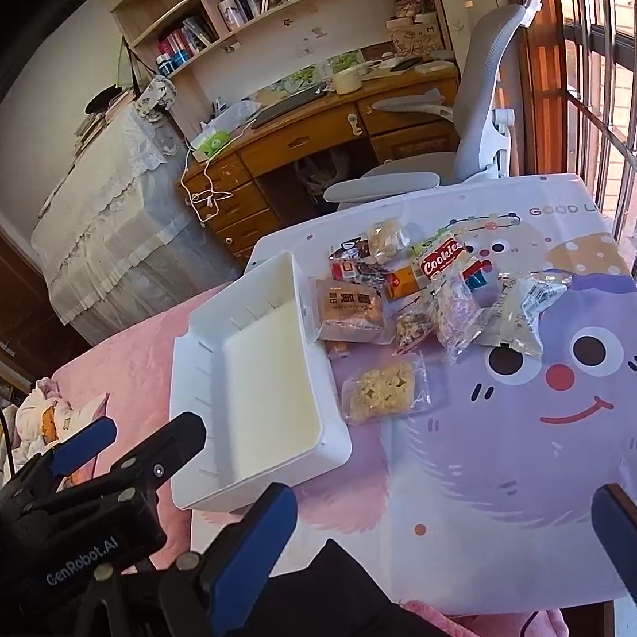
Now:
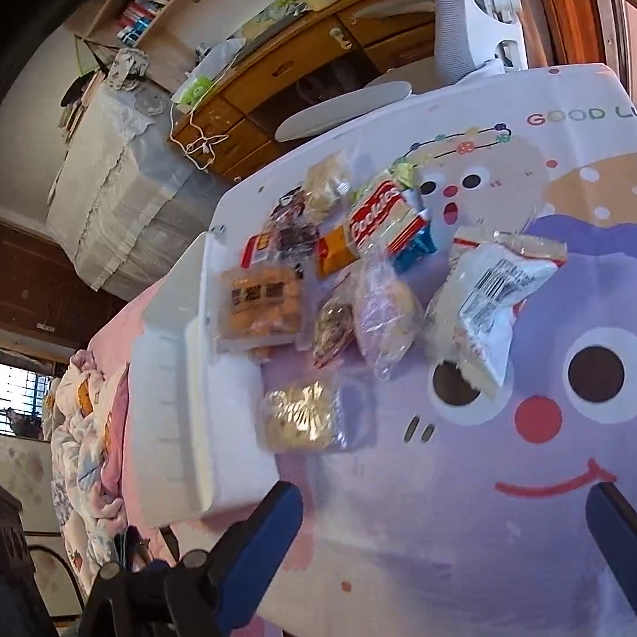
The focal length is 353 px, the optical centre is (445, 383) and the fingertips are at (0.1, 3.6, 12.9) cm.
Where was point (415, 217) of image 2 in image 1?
[475, 261]
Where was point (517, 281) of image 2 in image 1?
[548, 292]
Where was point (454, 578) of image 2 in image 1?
[518, 492]
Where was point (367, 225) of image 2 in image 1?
[438, 264]
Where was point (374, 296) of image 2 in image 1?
[461, 300]
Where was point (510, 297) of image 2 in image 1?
[543, 303]
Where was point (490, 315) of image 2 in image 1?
[534, 311]
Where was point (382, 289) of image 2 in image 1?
[464, 297]
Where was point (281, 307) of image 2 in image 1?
[368, 311]
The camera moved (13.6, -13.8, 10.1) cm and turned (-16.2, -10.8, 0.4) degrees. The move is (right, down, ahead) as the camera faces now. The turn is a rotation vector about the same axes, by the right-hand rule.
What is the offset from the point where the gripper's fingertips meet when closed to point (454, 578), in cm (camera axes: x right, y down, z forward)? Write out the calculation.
Same point in image 1: (518, 492)
Lens distortion: too large to triangulate
Estimated depth ≈ 24.4 cm
Right of the camera ≈ 0.7 cm
Down from the camera ≈ 15.1 cm
From the fingertips = (right, down, depth) − fingertips = (0.7, 15.1, 24.4) − (0.1, 3.6, 12.9) = (0.6, 11.5, 11.5) cm
Is that point where the fingertips would close? no
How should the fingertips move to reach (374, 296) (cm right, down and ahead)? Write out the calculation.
Same point in image 1: (461, 300)
Lens distortion: small
Corrected for the turn = (461, 300) rotated by (16.2, 10.8, -0.4) degrees = (535, 179)
Shift in x = 535 − 374 = 161 px
Pixels from centre = 535 − 445 = 90 px
Depth = (focal length × move right − pixels from centre × move ahead) / shift = (353 × 13.6 − 90 × 10.1) / 161 = (4800.8 − 909) / 161 = 3891.8 / 161 = 24.2 cm
Right of the camera ≈ -5.0 cm
Down from the camera ≈ -6.2 cm
From the fingertips = (right, down, depth) − fingertips = (-5.0, -6.2, 24.2) − (0.1, 3.6, 12.9) = (-5.1, -9.8, 11.3) cm
Is that point where the fingertips would close? no
